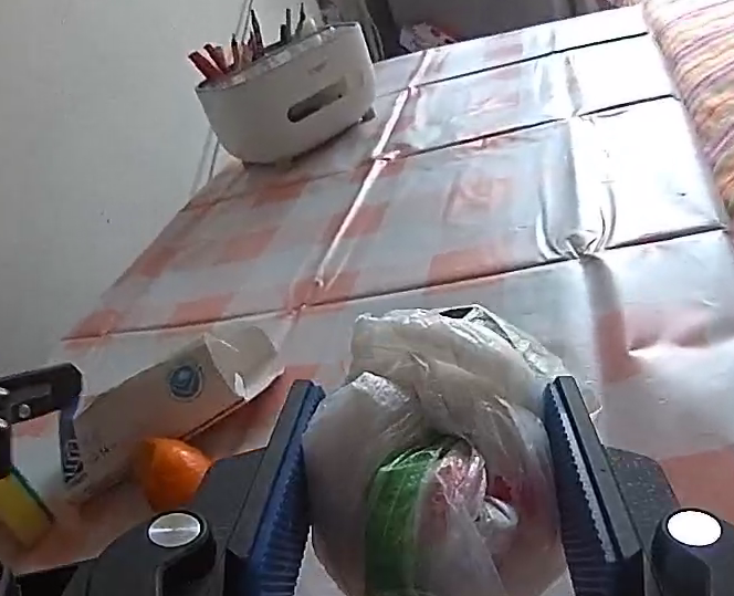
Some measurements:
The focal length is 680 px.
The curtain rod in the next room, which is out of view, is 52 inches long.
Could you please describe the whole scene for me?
A gripper with two dark jaws is around a crumpled, translucent plastic bag with something green and reddish showing through it. To the left are an open carton, something orange and a yellow and green item, all on a table with a shiny checked cover. Farther back there is a white container holding pens or pencils, and a striped cloth lies at the right.
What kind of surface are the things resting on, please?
A table with a shiny checked cover
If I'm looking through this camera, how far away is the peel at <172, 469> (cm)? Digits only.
34.0
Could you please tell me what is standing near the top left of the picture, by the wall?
It is a white container with pens or pencils sticking out of it.
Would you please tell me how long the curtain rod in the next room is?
The curtain rod in the next room is 52 inches long.
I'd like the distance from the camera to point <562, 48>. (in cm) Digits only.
82.8
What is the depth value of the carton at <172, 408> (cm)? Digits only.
37.7
